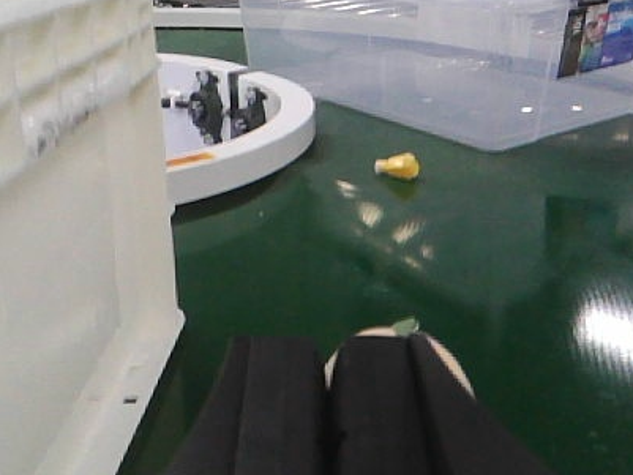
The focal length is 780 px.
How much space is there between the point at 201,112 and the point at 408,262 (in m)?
0.616

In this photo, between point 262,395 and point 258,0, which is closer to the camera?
point 262,395

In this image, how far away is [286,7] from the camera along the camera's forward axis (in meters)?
1.092

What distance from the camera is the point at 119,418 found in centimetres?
41.3

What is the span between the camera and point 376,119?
3.219 feet

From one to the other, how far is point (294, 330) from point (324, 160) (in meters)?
0.351

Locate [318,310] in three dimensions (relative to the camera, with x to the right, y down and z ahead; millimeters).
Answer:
(1, 50, 539)

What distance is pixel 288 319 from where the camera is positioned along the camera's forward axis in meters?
0.528

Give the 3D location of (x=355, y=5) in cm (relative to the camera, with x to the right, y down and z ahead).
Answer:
(5.0, -29.2, 96.6)

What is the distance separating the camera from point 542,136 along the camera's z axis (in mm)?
896

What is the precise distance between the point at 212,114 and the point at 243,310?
2.074ft

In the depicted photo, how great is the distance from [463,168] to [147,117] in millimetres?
443

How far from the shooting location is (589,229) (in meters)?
0.650

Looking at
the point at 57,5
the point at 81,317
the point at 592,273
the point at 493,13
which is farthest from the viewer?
the point at 493,13

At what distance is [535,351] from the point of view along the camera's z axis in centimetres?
48.5

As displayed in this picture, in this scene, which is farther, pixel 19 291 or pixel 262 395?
pixel 19 291

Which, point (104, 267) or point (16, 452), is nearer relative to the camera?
point (16, 452)

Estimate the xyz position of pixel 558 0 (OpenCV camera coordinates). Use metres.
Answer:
(0.251, -0.246, 0.799)

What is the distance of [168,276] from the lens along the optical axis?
1.615 feet

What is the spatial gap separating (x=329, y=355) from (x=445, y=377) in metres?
0.384

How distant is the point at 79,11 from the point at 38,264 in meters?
0.106

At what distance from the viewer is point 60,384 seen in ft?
1.216

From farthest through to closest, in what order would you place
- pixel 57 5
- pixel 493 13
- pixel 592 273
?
1. pixel 493 13
2. pixel 592 273
3. pixel 57 5
